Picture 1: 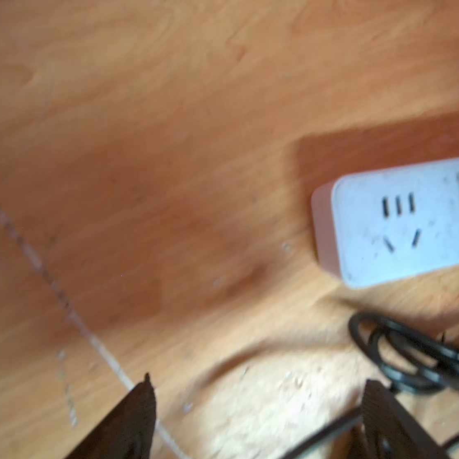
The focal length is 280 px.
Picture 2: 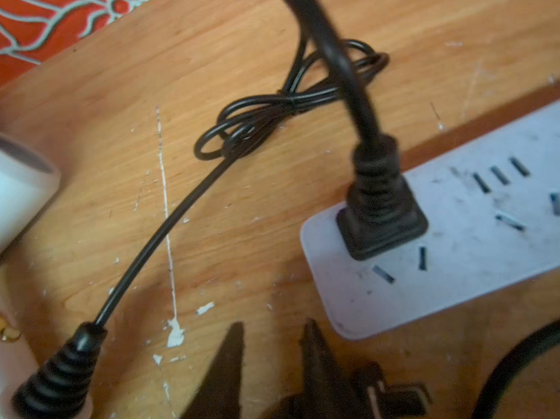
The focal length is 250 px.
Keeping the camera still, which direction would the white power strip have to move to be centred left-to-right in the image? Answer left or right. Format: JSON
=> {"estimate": "left"}
